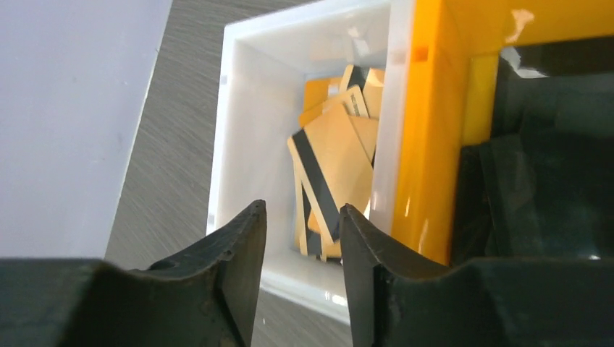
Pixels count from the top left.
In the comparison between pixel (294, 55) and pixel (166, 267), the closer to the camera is pixel (166, 267).
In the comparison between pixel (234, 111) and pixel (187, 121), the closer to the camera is pixel (234, 111).
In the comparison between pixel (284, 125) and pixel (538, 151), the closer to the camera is pixel (538, 151).
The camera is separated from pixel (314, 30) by 17 cm.
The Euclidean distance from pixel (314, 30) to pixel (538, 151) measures 13 cm.
